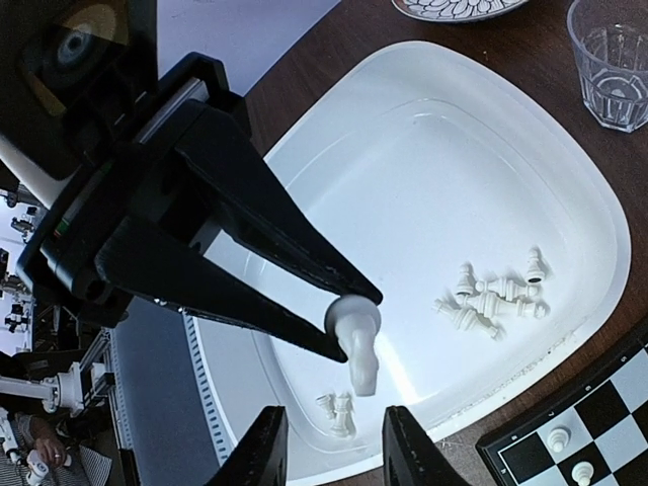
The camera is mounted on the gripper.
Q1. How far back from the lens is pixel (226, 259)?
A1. Close to 15.5 inches.

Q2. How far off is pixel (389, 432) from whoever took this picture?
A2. Depth: 3.3 inches.

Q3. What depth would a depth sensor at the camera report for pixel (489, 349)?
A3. The depth is 9.2 inches.

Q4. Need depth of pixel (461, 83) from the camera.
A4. 9.2 inches, roughly.

